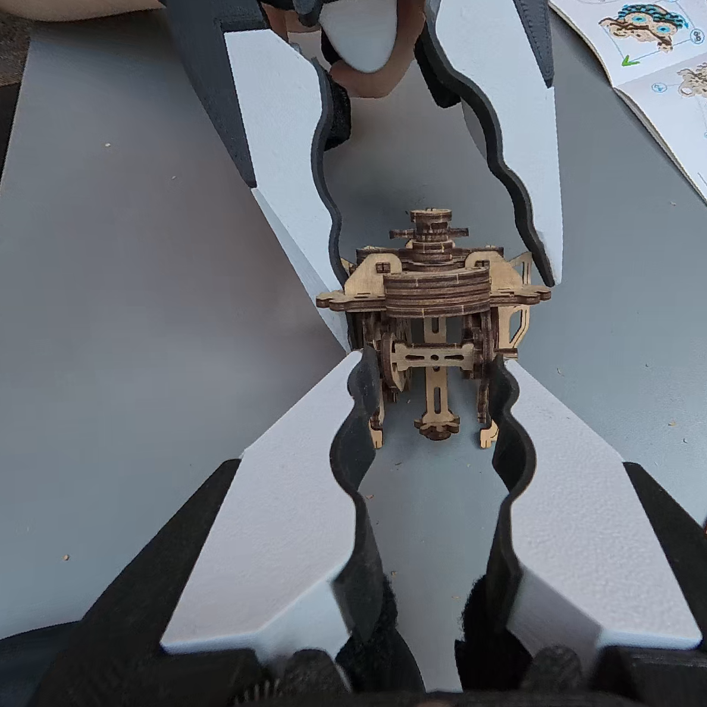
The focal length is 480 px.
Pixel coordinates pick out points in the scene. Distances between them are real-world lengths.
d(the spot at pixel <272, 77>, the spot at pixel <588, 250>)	15cm
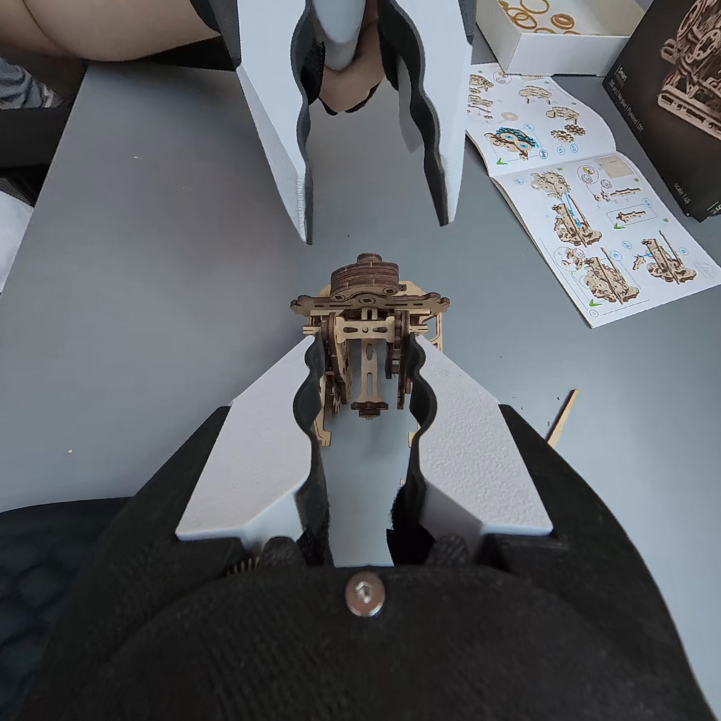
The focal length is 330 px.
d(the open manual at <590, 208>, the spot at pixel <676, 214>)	8cm
